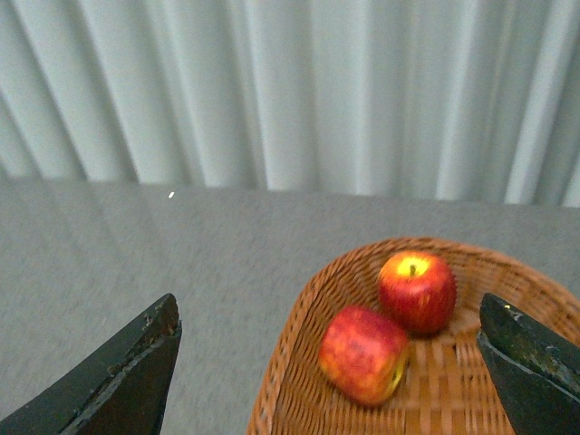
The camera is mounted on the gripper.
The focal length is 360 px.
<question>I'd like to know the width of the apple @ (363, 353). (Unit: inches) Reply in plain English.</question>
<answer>Around 2.6 inches, I'd say.</answer>
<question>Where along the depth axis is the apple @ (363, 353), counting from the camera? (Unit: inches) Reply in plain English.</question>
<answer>The apple @ (363, 353) sits about 10.2 inches away.</answer>
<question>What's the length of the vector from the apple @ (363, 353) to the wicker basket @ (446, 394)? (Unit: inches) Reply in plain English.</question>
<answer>That's roughly 3.6 inches.</answer>
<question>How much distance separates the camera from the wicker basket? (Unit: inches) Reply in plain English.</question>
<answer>Maybe 11.4 inches.</answer>
